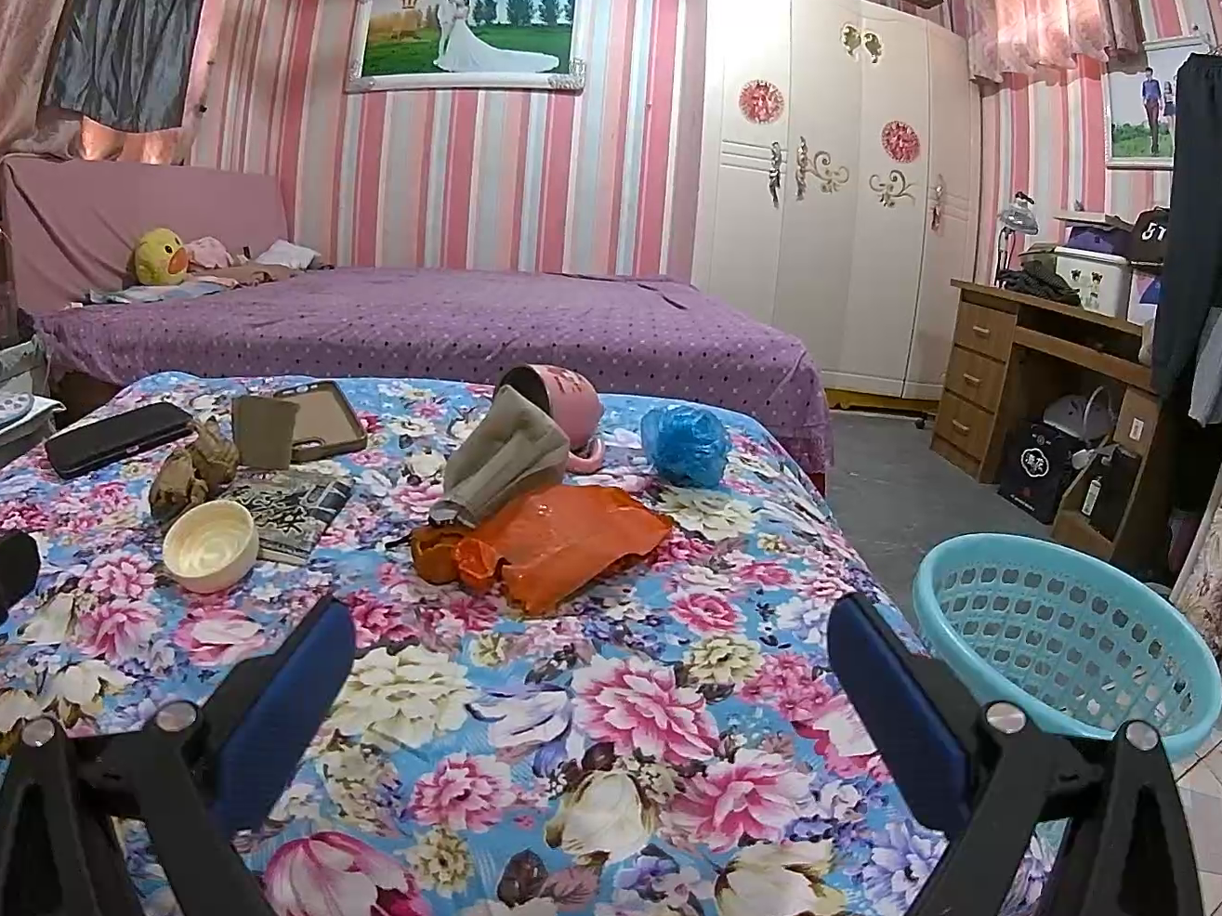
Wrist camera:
Prompt: In a mirror-image copy of this picture, where would the crumpled brown wad be relative to the grey-green wrapper: right or left?
Response: Right.

Prompt: Suppose the crumpled brown wad was accidentally set down in the grey-green wrapper's spot. To return it, should it go left or right in this view?
Response: Left.

